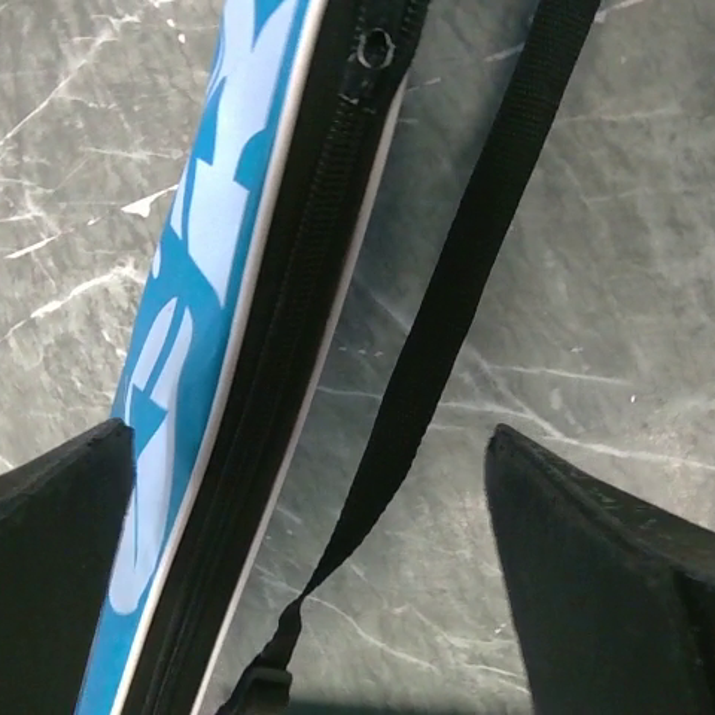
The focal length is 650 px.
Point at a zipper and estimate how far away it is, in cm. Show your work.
Position in the image: (261, 417)
Edges: (244, 346), (311, 369)
Apparent size = sqrt((311 - 244)^2 + (369 - 346)^2) = 71 px
Actual size ≈ 1.7 cm
Distance from the camera = focal length * actual size / apparent size = 650 * 1.7 / 71 = 15.6 cm
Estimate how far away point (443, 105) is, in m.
0.275
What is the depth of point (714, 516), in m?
0.258
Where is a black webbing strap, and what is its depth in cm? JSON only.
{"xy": [432, 353], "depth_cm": 29.6}
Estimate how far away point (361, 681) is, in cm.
35.8
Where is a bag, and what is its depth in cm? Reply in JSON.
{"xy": [279, 182], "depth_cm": 13.8}
